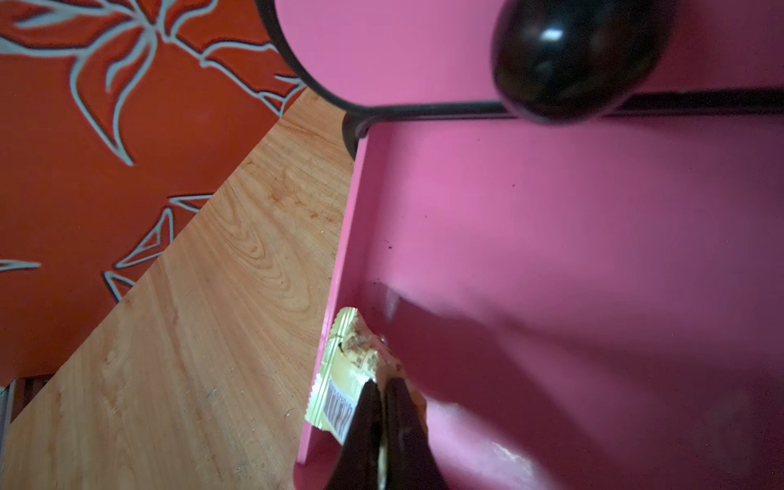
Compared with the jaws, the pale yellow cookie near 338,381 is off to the left.
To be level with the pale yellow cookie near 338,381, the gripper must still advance 0.01 metres.
